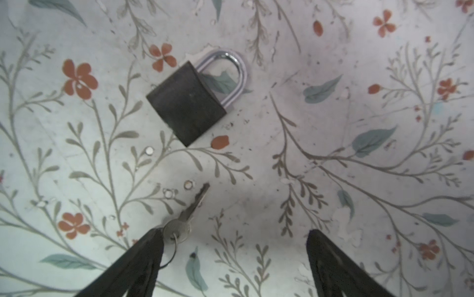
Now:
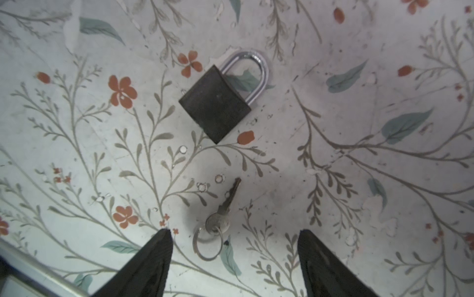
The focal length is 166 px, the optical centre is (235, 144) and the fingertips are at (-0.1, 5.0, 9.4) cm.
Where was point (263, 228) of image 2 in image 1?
[233, 239]
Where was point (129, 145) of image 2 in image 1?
[84, 141]
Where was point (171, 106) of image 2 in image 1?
[138, 101]
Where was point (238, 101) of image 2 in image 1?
[213, 103]
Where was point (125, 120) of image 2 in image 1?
[81, 113]
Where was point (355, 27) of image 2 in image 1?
[332, 41]
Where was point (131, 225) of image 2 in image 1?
[81, 236]
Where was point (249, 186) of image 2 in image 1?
[221, 194]
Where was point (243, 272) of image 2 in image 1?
[209, 286]
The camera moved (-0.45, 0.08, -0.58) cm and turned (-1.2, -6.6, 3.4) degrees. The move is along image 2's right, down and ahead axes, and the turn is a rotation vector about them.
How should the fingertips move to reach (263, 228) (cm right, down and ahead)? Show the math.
Match in image 1: (233, 239)
Lens distortion: small
Corrected for the turn = (233, 239) rotated by (1.2, 6.6, -3.4) degrees = (258, 234)
Shift in y = 234 - 228 = 6 px, too small to triangulate
Estimated depth ≈ 11.1 cm
Right of the camera ≈ 1.9 cm
Down from the camera ≈ 5.3 cm
Offset = (right, down, depth) - fingertips = (1.9, 5.3, 11.1) - (-0.1, 5.0, 9.4) = (2.0, 0.3, 1.7) cm
Between the fingers? maybe
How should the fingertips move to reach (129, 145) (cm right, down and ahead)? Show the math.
Match in image 1: (84, 141)
Lens distortion: small
Corrected for the turn = (84, 141) rotated by (1.2, 6.6, -3.4) degrees = (116, 146)
Shift in x = 116 - 129 = -13 px
Pixels from centre = 116 - 235 = -119 px
Depth = (focal length × move right - pixels from centre × move ahead) / shift = (166 × (-0.45) - (-119) × (-0.58)) / (-13) = (-74.7 - 69.02) / (-13) = -143.72 / (-13) = 11.1 cm
Right of the camera = (x - centre x) × depth / focal length = (129 - 235) × 11.1 / 166 = -7.1 cm
Down from the camera = (y - centre y) × depth / focal length = (145 - 144) × 11.1 / 166 = 0.1 cm
Offset = (right, down, depth) - fingertips = (-7.1, 0.1, 11.1) - (-0.1, 5.0, 9.4) = (-7.0, -4.9, 1.7) cm
Between the fingers? no
